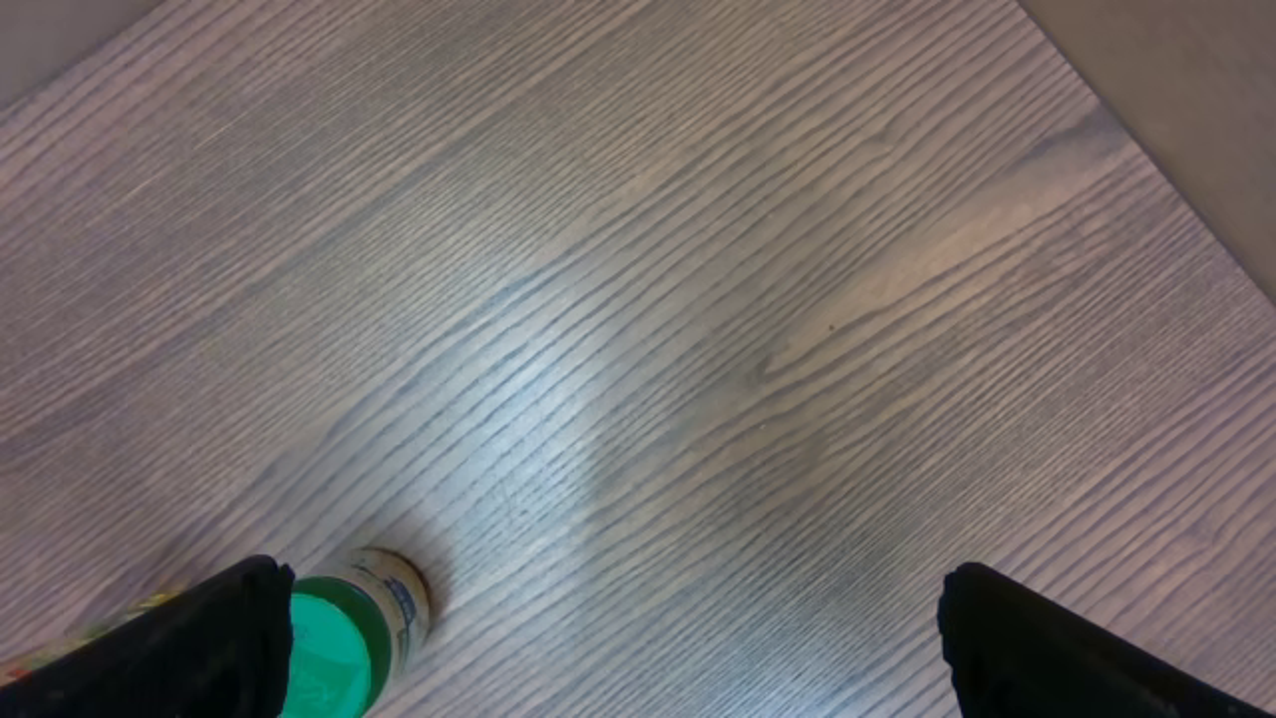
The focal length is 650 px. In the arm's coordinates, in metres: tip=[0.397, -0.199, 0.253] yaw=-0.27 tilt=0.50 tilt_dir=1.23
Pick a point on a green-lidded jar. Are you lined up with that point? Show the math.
Green-lidded jar: pixel (361, 605)
Where the gripper would land: (616, 454)
Gap right in the picture ≈ -0.108 m
Gap up in the picture ≈ -0.058 m
Picture right, in the arm's axes = (cos(yaw), sin(yaw)) = (cos(-0.27), sin(-0.27)) = (0.964, -0.267)
Picture up, in the arm's axes = (-sin(yaw), cos(yaw)) = (0.267, 0.964)
Move = gap right × picture right + gap up × picture up = -0.108 × (0.964, -0.267) + (-0.058) × (0.267, 0.964) = (-0.120, -0.027) m
New position = tip + move = (0.397, -0.199) + (-0.120, -0.027) = (0.277, -0.226) m
Distance to move = √((-0.120)² + (-0.027)²) = 0.123 m
Lined up (within 0.02 m)? 0.123 ≥ 0.02, so no
